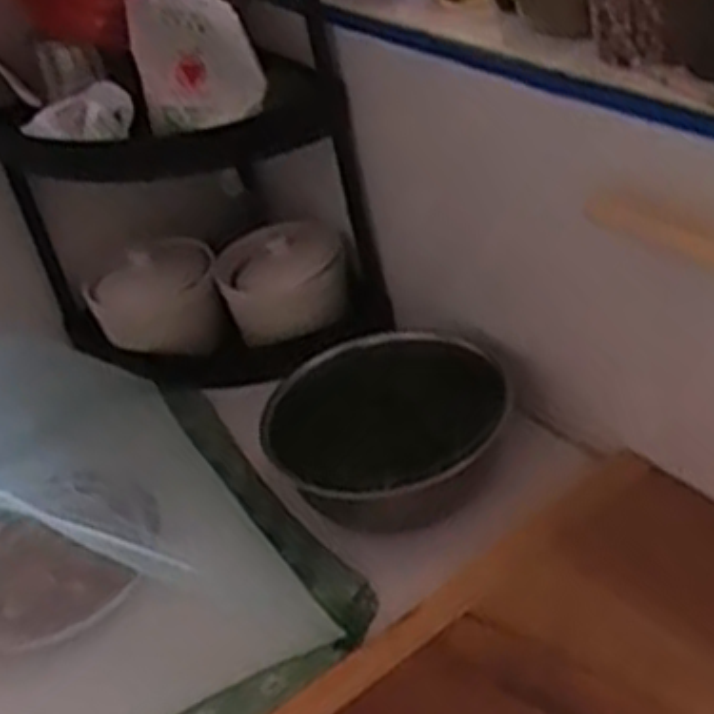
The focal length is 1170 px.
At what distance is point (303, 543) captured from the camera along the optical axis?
971mm

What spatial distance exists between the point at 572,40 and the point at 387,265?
36.1 centimetres

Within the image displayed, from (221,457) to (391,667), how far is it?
307 mm

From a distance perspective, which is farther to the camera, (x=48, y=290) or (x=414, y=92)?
(x=48, y=290)

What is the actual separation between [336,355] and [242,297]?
0.529 ft

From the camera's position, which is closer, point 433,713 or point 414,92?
point 433,713

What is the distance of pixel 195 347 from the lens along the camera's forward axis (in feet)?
3.83

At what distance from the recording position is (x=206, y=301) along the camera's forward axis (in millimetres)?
1153

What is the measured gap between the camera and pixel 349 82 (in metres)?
0.97

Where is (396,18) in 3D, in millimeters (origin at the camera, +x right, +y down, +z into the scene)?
(33, -283, 967)

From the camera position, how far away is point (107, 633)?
905 millimetres

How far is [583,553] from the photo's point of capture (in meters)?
0.83

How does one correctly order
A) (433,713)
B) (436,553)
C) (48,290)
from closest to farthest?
(433,713) < (436,553) < (48,290)

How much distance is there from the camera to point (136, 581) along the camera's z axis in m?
0.91

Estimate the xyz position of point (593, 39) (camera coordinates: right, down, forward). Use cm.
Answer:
(16.1, -21.7, 78.1)

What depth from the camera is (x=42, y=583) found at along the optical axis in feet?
3.11

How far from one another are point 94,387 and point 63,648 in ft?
0.82

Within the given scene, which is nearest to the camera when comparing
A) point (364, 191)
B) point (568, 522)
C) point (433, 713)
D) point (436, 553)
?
point (433, 713)

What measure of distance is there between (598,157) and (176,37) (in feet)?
1.24

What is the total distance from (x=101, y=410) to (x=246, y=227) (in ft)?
0.85

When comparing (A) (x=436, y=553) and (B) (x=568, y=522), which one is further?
(A) (x=436, y=553)

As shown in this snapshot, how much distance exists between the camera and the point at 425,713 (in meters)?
0.75

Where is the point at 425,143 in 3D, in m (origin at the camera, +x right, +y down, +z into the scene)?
(0.063, -0.197, 1.073)
